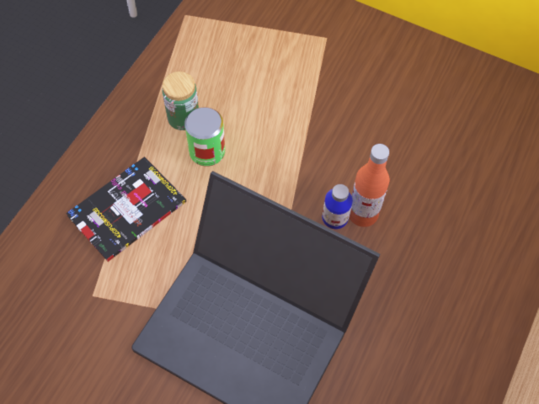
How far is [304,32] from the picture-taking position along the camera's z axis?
1669mm

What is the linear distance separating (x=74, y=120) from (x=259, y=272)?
4.788 feet

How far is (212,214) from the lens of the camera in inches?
52.12

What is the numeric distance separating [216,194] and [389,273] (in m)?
0.367

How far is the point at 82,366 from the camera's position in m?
1.308

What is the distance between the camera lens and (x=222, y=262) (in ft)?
4.513

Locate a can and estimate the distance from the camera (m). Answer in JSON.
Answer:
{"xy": [205, 136], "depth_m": 1.405}

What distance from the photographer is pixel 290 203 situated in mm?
1465

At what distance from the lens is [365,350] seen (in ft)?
4.359

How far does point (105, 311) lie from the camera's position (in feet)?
4.448

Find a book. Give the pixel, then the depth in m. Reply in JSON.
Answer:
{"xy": [125, 208], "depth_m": 1.442}

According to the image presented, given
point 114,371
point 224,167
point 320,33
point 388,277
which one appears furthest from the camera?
point 320,33

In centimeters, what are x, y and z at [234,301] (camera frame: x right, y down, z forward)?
(-6.4, 18.2, 135.4)

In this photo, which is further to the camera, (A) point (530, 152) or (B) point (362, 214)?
(A) point (530, 152)

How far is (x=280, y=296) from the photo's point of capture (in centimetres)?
135.5

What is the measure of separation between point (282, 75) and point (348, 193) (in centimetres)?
38.1

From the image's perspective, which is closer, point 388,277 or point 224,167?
point 388,277

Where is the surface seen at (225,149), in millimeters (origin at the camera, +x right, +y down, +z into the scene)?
(-90, -108, 1514)

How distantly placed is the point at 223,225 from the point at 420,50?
2.138 feet
